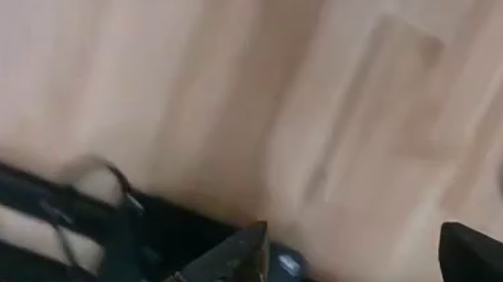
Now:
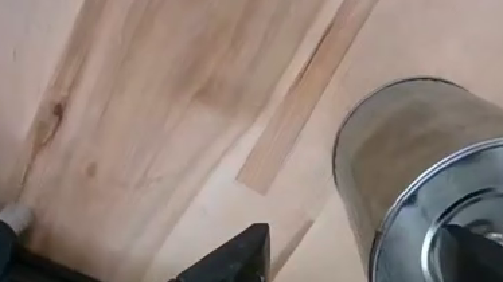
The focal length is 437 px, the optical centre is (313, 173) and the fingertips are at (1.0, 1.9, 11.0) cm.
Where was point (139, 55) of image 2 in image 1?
[374, 132]
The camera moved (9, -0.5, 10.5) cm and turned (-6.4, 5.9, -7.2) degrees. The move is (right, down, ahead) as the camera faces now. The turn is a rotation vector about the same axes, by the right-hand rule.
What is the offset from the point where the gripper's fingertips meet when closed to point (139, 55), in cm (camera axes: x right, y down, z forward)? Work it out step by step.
Match in image 1: (374, 132)
Lens distortion: small
Corrected for the turn = (374, 132) rotated by (6.4, -5.9, 7.2) degrees = (337, 88)
Shift in x = 337 − 139 = 198 px
Pixels from centre = 337 − 313 = 24 px
Depth = (focal length × move right − pixels from centre × move ahead) / shift = (437 × 9 − 24 × 10.5) / 198 = (3933 − 252) / 198 = 3681 / 198 = 18.6 cm
Right of the camera = (x − centre x) × depth / focal length = (139 − 313) × 18.6 / 437 = -7.4 cm
Down from the camera = (y − centre y) × depth / focal length = (55 − 173) × 18.6 / 437 = -5.0 cm
Offset = (right, down, depth) − fingertips = (-7.4, -5.0, 18.6) − (1.0, 1.9, 11.0) = (-8.4, -6.9, 7.6) cm
Between the fingers? no
